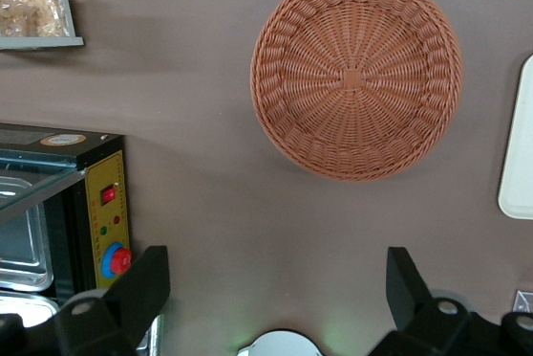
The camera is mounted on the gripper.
Operator: From the camera, how far is the basket at <357, 65>?
A. 22 in
B. 13 in
Robot: A
Operator: For this frame, decide whether the end effector is aligned with the basket at <357, 65> to within 2 in.
A. No
B. Yes
Robot: A
